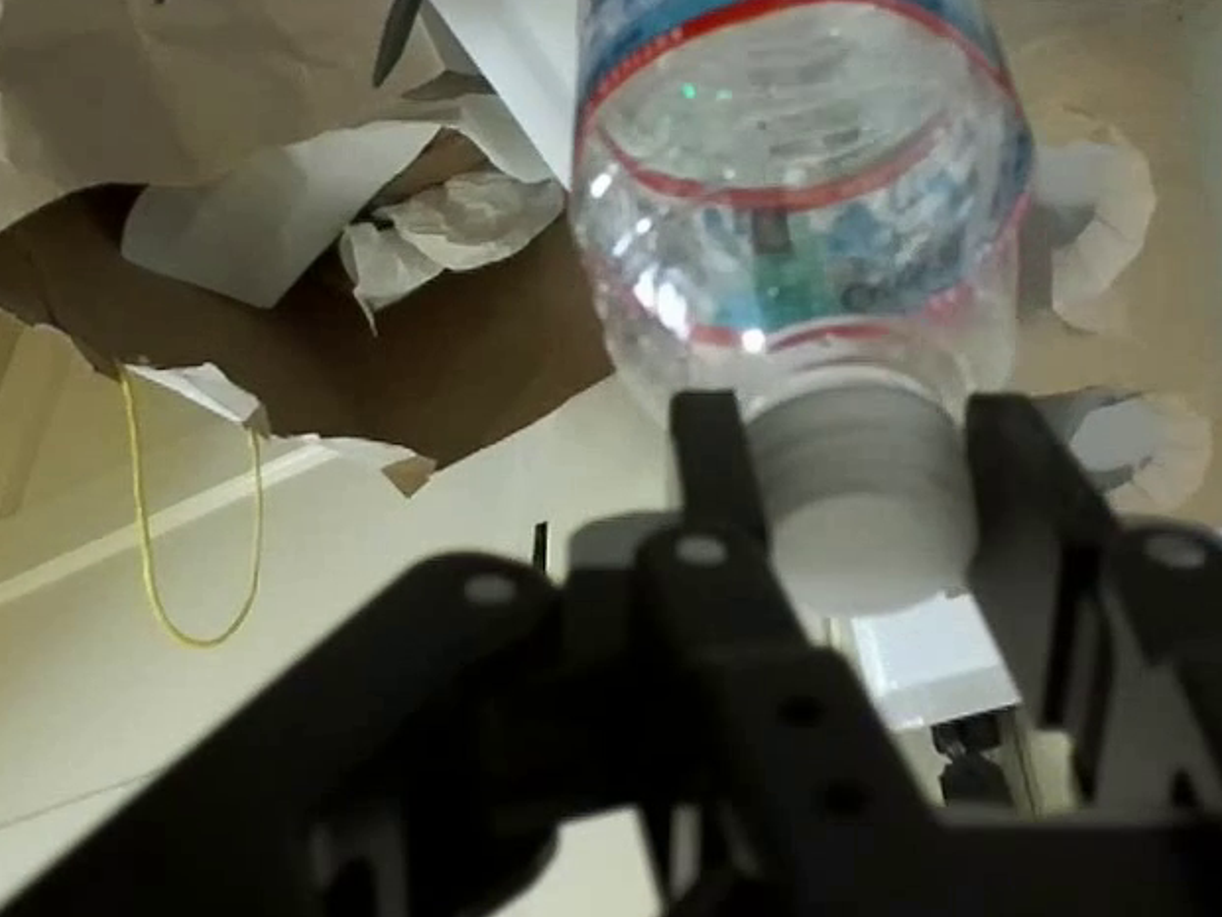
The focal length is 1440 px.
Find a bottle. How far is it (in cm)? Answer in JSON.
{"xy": [797, 115], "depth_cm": 18.3}
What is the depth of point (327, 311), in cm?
80.0
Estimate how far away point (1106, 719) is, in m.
0.126
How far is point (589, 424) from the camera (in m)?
0.857
